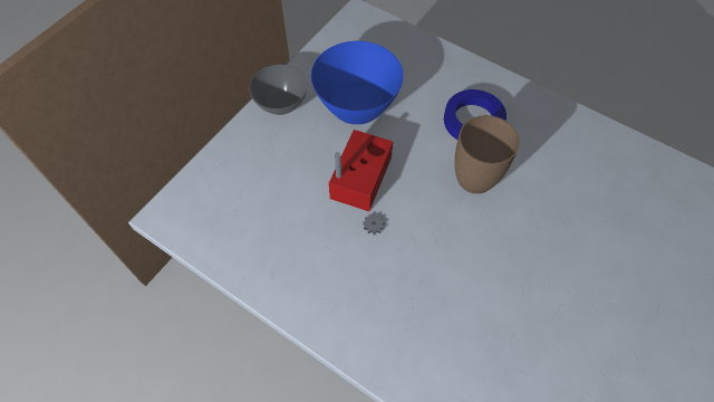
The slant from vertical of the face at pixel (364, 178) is 90°.
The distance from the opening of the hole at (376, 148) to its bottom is 1.8 cm.
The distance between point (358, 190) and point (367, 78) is 28.2 cm.
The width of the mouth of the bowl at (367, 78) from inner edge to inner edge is 16.5 cm.
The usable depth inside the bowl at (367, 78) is 7.8 cm.
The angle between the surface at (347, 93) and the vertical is 90°.
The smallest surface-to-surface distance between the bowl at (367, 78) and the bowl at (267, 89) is 1.7 cm.
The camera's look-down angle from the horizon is 60°.
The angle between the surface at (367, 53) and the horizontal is 71°.
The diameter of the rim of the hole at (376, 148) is 3.3 cm.
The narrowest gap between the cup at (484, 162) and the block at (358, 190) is 10.9 cm.
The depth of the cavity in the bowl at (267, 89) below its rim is 4.8 cm.
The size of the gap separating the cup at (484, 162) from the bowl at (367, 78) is 14.0 cm.
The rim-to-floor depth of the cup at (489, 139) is 11.4 cm.
